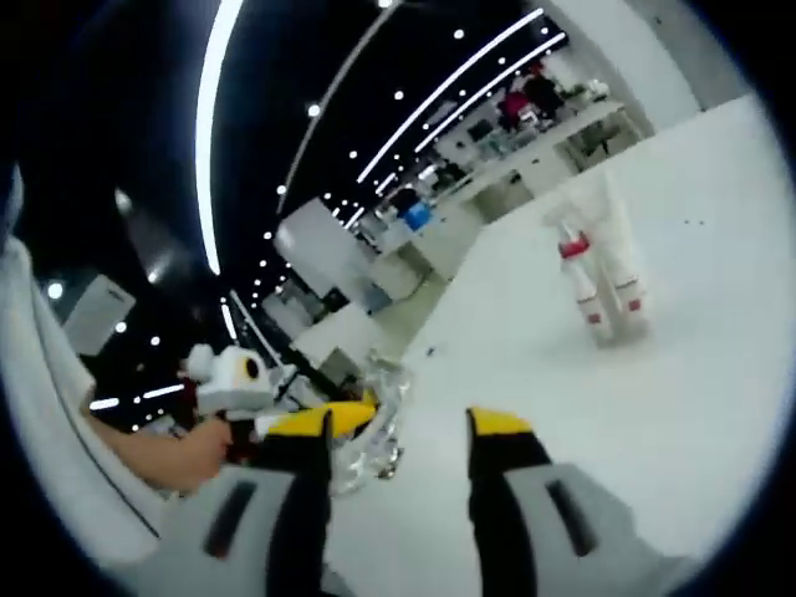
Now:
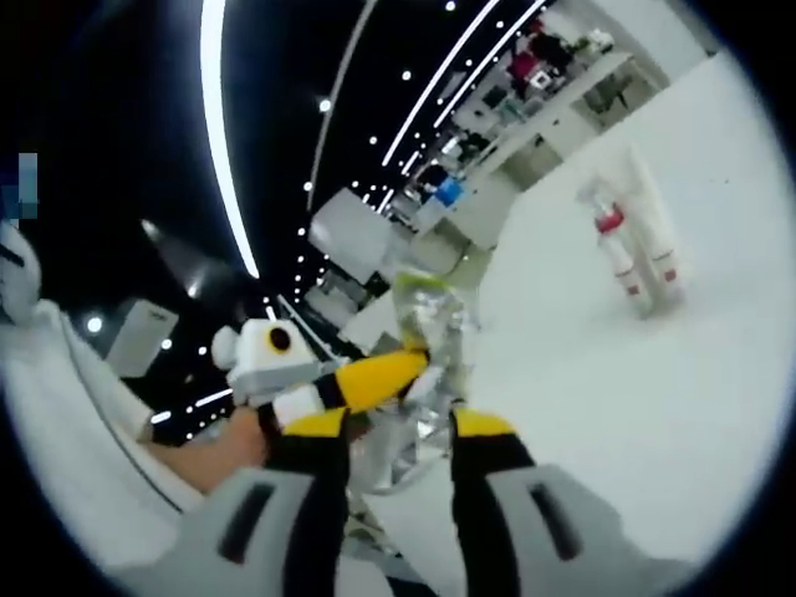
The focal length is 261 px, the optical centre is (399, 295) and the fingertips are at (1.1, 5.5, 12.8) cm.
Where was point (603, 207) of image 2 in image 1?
[569, 232]
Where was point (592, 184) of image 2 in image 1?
[561, 209]
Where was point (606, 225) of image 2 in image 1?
[570, 251]
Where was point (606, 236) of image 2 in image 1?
[569, 262]
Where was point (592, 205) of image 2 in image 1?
[558, 229]
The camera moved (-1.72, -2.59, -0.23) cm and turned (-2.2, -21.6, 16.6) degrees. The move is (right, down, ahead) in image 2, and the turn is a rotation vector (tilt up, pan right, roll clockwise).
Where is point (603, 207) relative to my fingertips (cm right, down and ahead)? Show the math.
Match in image 1: (569, 232)
Lens distortion: too large to triangulate
Depth ≈ 19.9 cm
Right of the camera ≈ 21.5 cm
Down from the camera ≈ -9.2 cm
From the fingertips = (right, down, depth) − fingertips = (21.5, -9.2, 19.9) − (1.1, 5.5, 12.8) = (20.4, -14.7, 7.1) cm
Would the fingertips close on that exact spot? no
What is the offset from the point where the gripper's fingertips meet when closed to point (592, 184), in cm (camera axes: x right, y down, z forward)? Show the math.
Match in image 1: (561, 209)
Lens distortion: too large to triangulate
Depth ≈ 19.8 cm
Right of the camera ≈ 20.2 cm
Down from the camera ≈ -11.5 cm
From the fingertips = (right, down, depth) − fingertips = (20.2, -11.5, 19.8) − (1.1, 5.5, 12.8) = (19.1, -17.0, 7.0) cm
Would the fingertips close on that exact spot? no
